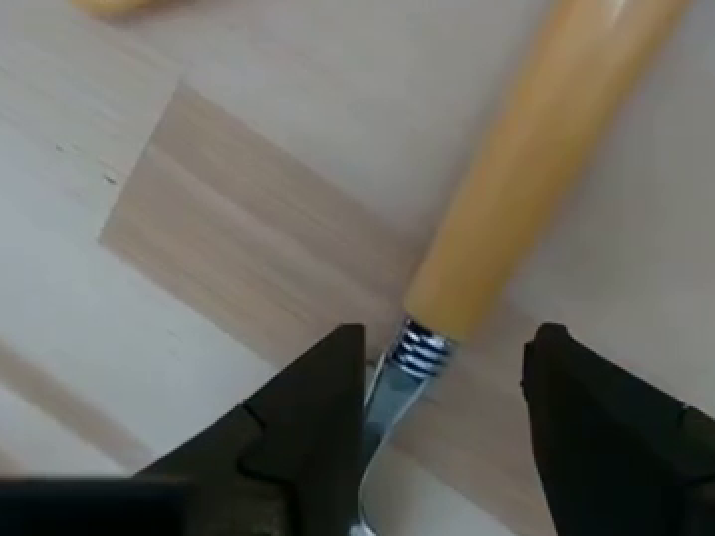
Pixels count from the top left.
Prompt: What translation of the gripper, in its own frame, lands the fingertips on the orange spoon at pixel (574, 100) in cm? Return JSON. Positive means left and down and forward.
Response: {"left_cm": -2.0, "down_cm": -4.1, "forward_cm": 0.8}

